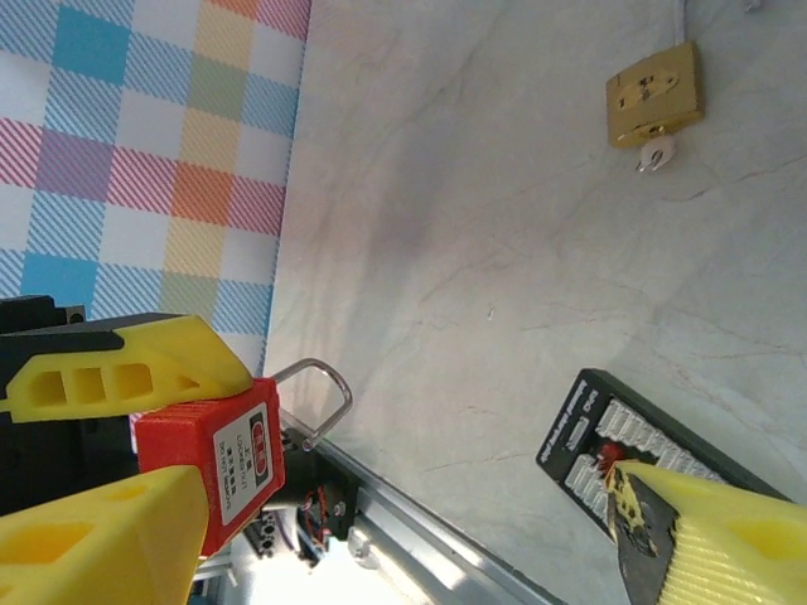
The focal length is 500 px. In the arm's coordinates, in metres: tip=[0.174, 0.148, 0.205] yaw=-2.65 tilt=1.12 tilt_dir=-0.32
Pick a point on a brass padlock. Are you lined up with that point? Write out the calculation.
Brass padlock: at (653, 97)
Where the gripper would land if lowered vertically: (803, 457)
Gap right in the picture: about -0.026 m
Gap up in the picture: about 0.181 m
Picture right, in the arm's axes = (cos(yaw), sin(yaw)) = (cos(-2.65), sin(-2.65)) = (-0.882, -0.472)
Picture up, in the arm's axes = (-sin(yaw), cos(yaw)) = (0.472, -0.882)
Move = gap right * picture right + gap up * picture up = -0.026 * (-0.882, -0.472) + 0.181 * (0.472, -0.882) = (0.108, -0.147) m
Target = tip + move = (0.174, 0.148) + (0.108, -0.147) = (0.282, 0.001) m
Distance to move = sqrt(0.108^2 + (-0.147)^2) = 0.182 m
Lined up (within 0.02 m)? 0.182 >= 0.02, so no
